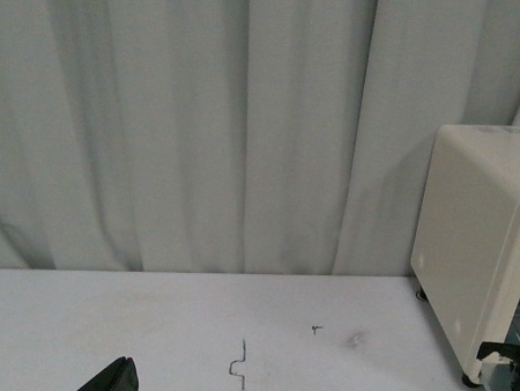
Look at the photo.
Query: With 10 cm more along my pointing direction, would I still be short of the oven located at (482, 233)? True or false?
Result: True.
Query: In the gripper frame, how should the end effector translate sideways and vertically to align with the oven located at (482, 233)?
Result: Right: 166 mm, then down: 100 mm.
